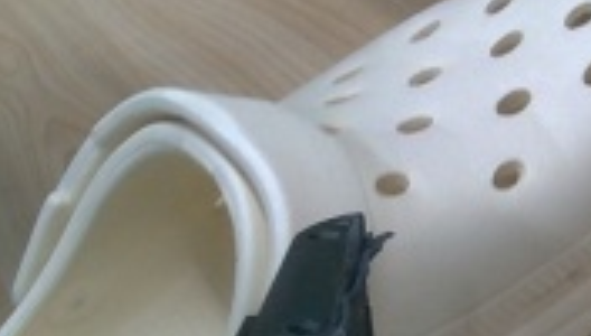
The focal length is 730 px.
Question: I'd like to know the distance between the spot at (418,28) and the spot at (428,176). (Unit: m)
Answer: 0.062 m

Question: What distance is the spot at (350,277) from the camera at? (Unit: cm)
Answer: 8.8 cm

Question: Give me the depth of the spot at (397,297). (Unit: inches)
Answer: 5.9 in

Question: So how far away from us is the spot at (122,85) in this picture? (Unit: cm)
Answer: 35.1 cm

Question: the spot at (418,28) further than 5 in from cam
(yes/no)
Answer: yes

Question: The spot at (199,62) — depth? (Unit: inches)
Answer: 13.4 in

